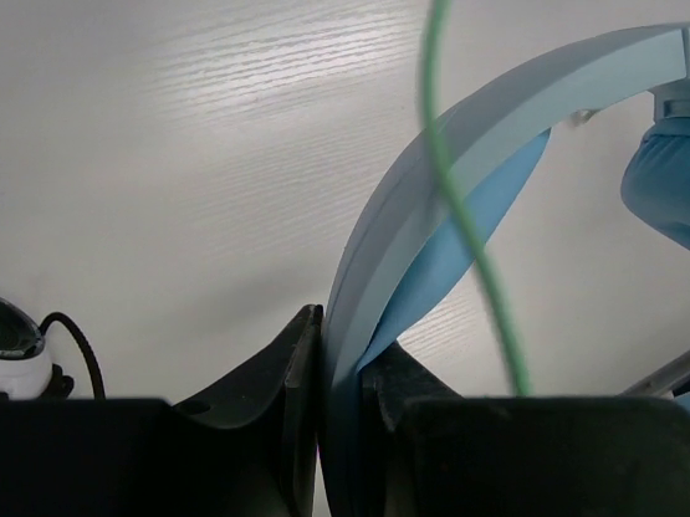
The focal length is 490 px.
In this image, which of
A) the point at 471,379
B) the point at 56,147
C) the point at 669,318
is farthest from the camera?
the point at 669,318

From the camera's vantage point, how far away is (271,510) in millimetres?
64

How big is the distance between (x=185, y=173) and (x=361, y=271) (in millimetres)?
238

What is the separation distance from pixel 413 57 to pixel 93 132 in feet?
0.724

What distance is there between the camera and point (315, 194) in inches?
13.31

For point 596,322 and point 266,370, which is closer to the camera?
point 266,370

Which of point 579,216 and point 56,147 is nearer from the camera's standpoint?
point 56,147

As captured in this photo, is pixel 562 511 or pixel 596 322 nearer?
pixel 562 511

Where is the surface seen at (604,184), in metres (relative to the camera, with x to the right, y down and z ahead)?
(0.234, -0.067, 0.429)

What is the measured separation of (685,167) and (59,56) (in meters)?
0.309

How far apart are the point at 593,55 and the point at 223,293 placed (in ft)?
0.891

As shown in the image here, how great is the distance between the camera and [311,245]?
0.341 metres

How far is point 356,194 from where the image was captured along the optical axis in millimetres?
348

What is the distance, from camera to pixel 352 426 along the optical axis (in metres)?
0.104

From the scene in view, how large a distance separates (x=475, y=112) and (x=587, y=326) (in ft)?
1.313

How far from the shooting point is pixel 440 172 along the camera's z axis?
0.095m

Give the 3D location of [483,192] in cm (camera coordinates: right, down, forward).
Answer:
(2.9, -1.4, 10.0)

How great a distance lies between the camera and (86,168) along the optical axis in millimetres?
289

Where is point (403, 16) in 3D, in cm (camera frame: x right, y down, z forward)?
(4.2, -17.4, 34.9)

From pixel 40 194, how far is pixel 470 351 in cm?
32.0

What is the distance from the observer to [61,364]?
11.48 inches

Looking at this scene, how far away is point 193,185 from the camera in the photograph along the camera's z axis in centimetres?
31.0

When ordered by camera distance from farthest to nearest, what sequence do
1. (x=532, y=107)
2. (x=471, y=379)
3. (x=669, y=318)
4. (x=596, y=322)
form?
(x=669, y=318), (x=596, y=322), (x=471, y=379), (x=532, y=107)
